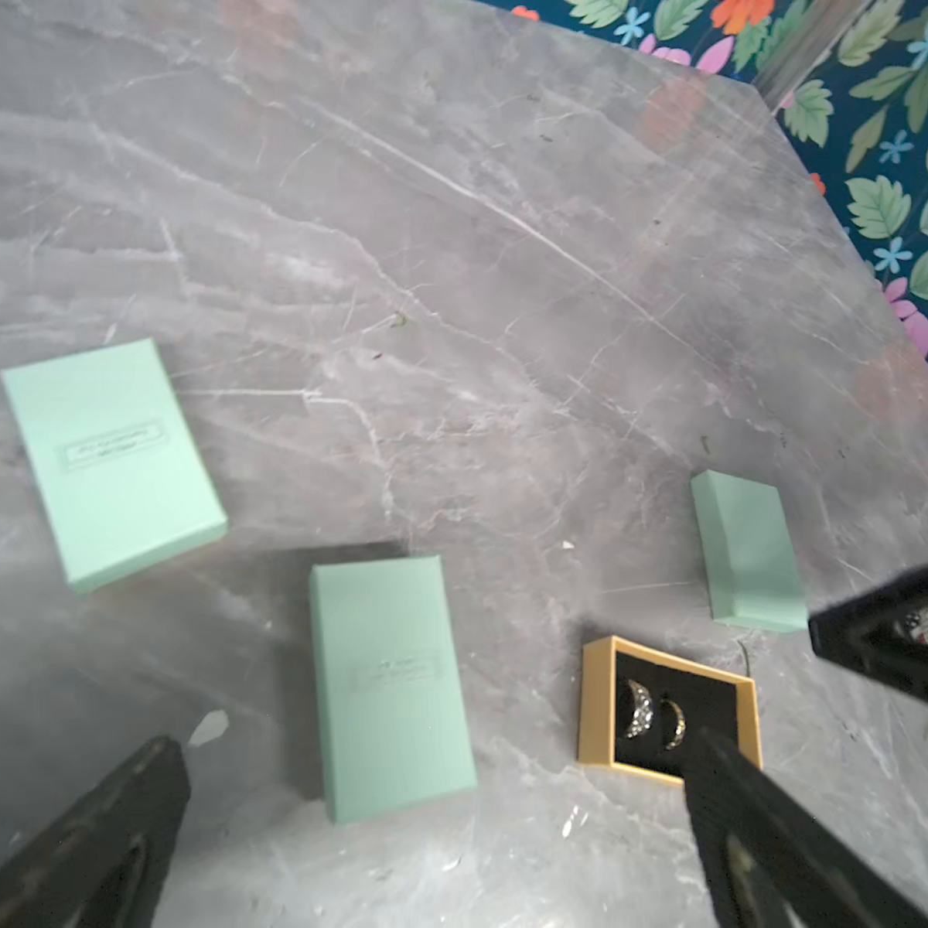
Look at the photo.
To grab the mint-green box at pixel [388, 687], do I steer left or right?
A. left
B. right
A
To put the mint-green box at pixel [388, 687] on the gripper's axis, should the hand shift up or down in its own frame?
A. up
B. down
B
